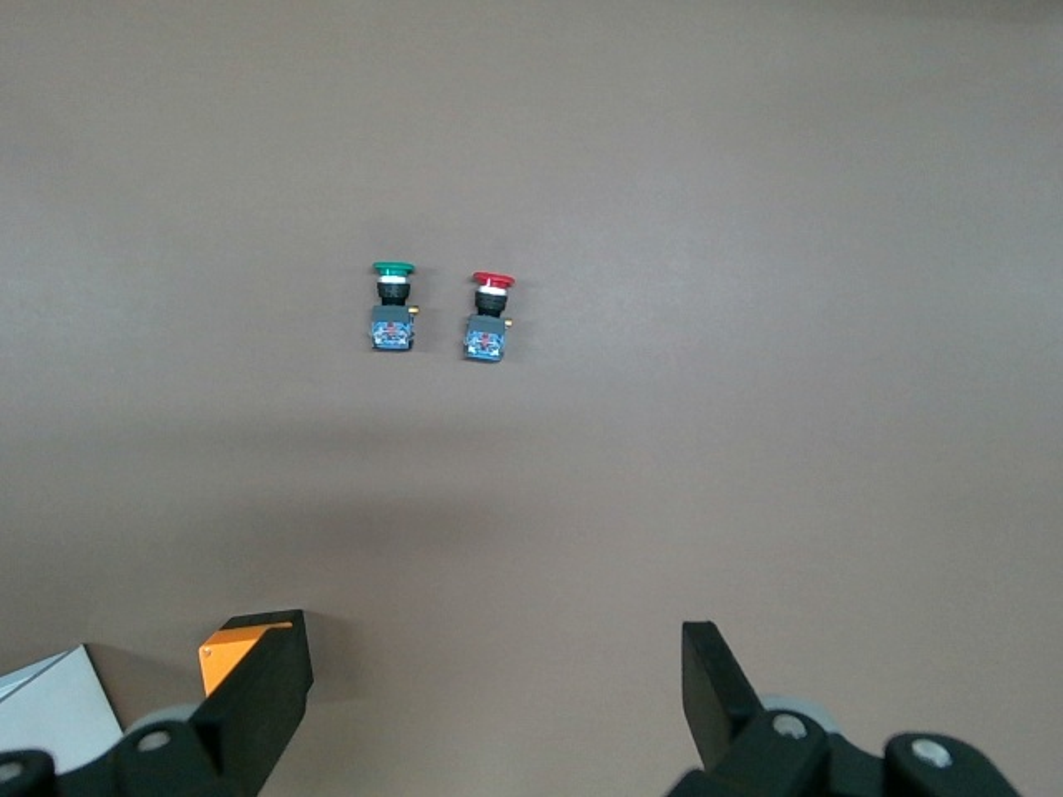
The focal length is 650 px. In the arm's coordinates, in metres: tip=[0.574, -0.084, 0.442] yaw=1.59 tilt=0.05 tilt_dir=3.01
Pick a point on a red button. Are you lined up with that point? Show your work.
Red button: pixel (485, 317)
Where the gripper would land: (516, 433)
Gap right in the image ≈ -0.026 m
Gap up in the image ≈ 0.108 m
Image right, in the arm's axes = (cos(yaw), sin(yaw)) = (cos(1.59), sin(1.59)) = (-0.019, 1.000)
Image up, in the arm's axes = (-sin(yaw), cos(yaw)) = (-1.000, -0.019)
Move = gap right · image right + gap up · image up = -0.026 · (-0.019, 1.000) + 0.108 · (-1.000, -0.019) = (-0.108, -0.028) m
Goal = tip + move = (0.574, -0.084) + (-0.108, -0.028) = (0.466, -0.112) m
Length of the move = √((-0.108)² + (-0.028)²) = 0.112 m
Lined up (within 0.02 m)? 0.112 ≥ 0.02, so no
